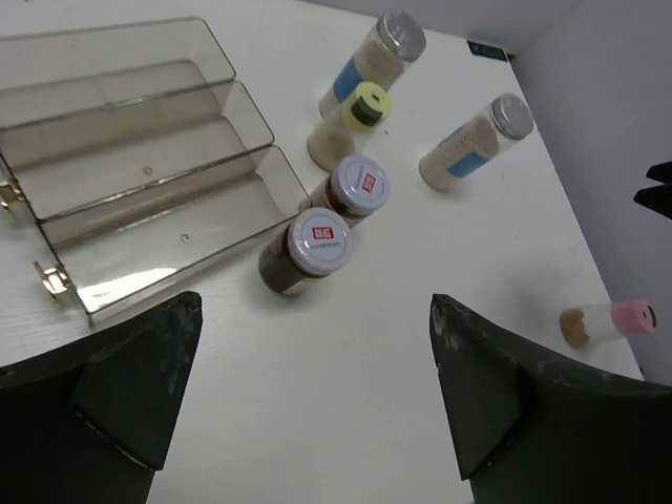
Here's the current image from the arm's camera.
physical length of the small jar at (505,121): 6 inches
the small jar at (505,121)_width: 2 inches
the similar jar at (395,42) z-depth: 17 inches
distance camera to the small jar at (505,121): 19 inches
